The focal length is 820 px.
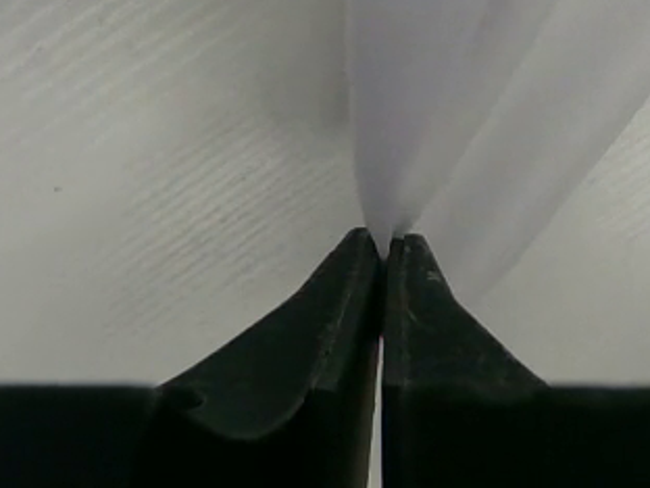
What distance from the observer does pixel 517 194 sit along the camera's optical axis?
0.22 meters

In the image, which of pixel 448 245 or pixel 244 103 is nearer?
pixel 244 103

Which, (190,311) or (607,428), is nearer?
(607,428)

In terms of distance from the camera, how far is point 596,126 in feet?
0.70

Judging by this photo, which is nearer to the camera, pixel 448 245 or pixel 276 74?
pixel 276 74

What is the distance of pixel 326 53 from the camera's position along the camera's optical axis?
192mm

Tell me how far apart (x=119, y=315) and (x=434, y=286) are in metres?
0.12

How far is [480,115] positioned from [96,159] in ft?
0.31

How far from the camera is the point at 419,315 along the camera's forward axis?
0.10 m

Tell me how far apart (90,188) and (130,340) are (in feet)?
0.15

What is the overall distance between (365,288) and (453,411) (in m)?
0.08

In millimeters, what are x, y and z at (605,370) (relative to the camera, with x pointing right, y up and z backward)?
(91, -41, -261)

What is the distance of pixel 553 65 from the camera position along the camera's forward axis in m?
0.20

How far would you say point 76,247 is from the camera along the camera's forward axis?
206mm

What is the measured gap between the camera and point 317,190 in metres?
0.21

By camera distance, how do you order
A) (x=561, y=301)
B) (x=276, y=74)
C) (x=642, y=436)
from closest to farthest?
(x=642, y=436) → (x=276, y=74) → (x=561, y=301)

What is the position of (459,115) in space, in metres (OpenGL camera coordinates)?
(0.035, 0.033, -0.205)

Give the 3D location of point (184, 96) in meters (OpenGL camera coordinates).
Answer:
(-0.033, 0.034, -0.192)

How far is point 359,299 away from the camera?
0.11 m

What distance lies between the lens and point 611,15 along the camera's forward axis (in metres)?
0.20

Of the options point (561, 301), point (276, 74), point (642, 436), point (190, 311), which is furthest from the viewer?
point (561, 301)

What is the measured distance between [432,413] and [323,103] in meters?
0.17

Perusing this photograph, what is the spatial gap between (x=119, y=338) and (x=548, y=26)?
0.14 meters
